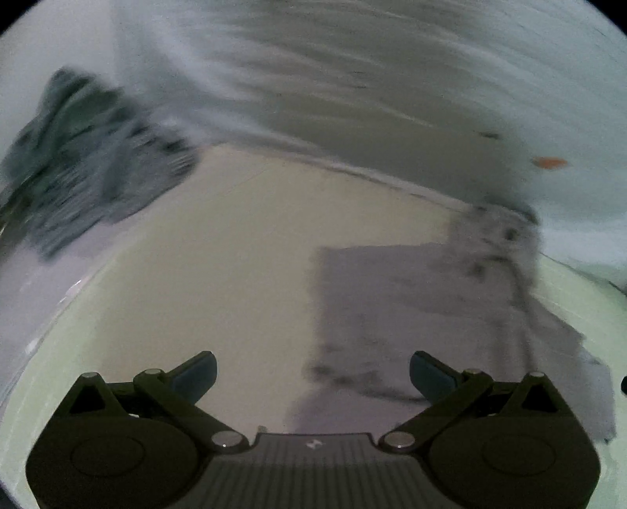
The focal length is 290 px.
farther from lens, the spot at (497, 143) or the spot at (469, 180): The spot at (469, 180).
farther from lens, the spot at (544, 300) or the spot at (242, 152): The spot at (242, 152).
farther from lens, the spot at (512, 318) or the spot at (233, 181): The spot at (233, 181).
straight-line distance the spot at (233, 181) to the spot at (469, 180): 398 mm.
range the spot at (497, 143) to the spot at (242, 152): 446 mm.
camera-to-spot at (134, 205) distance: 368 mm.
